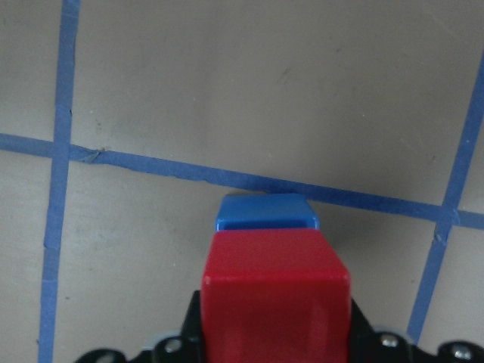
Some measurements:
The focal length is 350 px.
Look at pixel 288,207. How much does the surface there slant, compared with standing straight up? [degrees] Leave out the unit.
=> 1
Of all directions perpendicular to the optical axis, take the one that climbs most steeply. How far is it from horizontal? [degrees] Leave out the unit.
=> 11
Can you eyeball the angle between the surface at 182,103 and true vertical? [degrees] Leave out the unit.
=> 90
